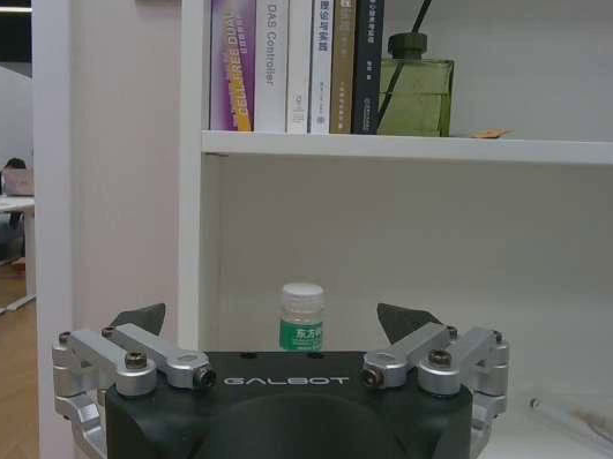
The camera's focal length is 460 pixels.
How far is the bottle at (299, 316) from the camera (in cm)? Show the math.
True size ≈ 3.9 cm
Edges: (281, 316), (322, 317)
Apparent size = √((322 − 281)² + (317 − 316)²) = 41 px
Distance = focal length × true size ÷ apparent size = 460 × 3.9 ÷ 41 = 43.8 cm
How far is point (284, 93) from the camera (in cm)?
43.2
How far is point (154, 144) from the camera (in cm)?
62.8
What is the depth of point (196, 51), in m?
0.375
